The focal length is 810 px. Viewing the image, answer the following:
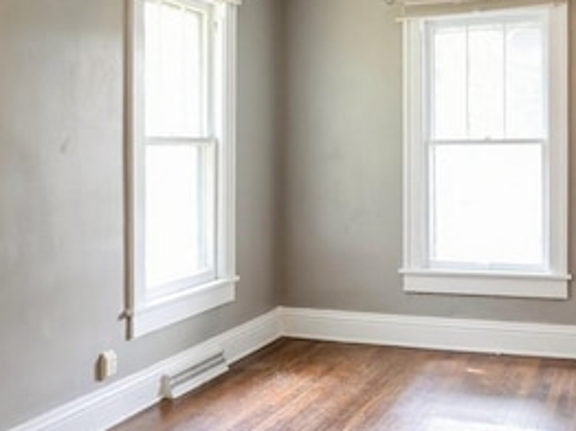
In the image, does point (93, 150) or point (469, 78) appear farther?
point (469, 78)

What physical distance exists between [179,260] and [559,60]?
245 centimetres

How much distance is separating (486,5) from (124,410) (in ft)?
9.76

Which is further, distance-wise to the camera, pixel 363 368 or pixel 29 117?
pixel 363 368

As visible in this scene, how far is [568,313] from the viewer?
15.5 feet

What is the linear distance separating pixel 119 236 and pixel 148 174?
0.46 m

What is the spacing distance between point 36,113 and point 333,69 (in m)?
2.38

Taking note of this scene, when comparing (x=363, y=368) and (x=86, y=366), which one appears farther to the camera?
(x=363, y=368)

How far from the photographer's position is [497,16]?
4.71 metres

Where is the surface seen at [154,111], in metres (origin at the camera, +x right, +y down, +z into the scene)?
(-0.68, -0.55, 4.19)

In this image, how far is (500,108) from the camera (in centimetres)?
481

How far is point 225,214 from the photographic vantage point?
15.4ft

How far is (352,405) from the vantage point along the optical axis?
13.1 feet

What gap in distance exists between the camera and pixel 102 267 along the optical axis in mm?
3674

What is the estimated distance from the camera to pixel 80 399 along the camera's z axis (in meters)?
3.56

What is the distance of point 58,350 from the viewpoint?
3.43 meters

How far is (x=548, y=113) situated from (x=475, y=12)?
2.45 feet

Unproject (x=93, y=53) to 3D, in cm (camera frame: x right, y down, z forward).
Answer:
(-84, -71, 354)

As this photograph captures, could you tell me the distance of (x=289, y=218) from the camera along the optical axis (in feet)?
17.7

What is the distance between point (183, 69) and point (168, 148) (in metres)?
0.46

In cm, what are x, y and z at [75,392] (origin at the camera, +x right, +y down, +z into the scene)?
(-87, 72, 354)
